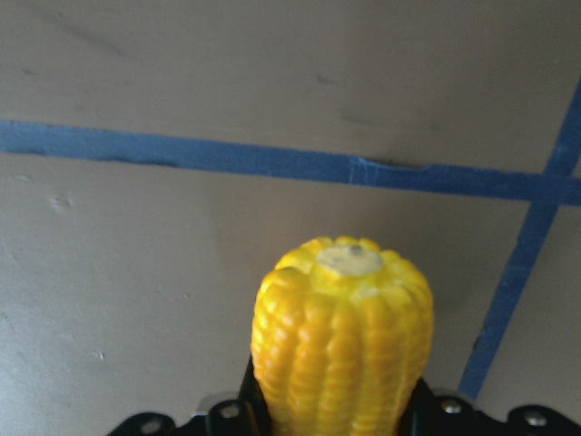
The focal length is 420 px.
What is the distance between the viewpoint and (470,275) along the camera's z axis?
0.15 m

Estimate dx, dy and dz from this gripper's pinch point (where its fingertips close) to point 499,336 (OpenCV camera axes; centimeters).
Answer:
(6.8, -1.2, 0.3)

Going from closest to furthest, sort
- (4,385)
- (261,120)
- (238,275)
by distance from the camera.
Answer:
(261,120) < (238,275) < (4,385)

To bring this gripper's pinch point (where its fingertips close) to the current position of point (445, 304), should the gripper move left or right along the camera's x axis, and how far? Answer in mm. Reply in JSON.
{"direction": "right", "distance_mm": 44}

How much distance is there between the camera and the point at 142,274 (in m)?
0.15

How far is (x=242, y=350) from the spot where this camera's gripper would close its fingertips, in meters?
0.03

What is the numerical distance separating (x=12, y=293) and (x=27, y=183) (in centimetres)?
4.5

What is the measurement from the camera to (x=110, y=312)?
154 millimetres

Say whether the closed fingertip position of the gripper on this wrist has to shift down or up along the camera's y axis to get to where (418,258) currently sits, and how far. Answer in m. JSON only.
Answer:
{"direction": "up", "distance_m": 0.044}

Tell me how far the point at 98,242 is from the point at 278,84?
80 mm

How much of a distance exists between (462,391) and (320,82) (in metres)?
0.14

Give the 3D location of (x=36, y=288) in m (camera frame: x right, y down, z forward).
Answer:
(-0.092, 0.025, 0.149)

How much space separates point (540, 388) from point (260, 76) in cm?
16.9

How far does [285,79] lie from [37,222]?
0.306 feet

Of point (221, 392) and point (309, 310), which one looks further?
point (221, 392)

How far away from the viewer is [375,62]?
0.385ft

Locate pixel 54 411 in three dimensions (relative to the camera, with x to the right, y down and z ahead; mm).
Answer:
(-101, 82, 177)

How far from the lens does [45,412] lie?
17.7 cm

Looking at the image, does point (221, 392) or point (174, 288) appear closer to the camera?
point (174, 288)

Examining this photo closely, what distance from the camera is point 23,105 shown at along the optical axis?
0.12 meters

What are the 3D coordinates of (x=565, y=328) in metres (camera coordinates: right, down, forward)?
(0.105, 0.043, 0.162)

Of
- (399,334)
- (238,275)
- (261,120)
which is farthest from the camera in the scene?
(238,275)

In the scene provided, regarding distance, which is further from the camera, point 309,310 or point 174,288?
point 174,288

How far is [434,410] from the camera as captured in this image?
0.11 m

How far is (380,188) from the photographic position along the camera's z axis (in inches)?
5.29

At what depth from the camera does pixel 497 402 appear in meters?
0.18

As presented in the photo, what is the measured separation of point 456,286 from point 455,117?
0.06 metres
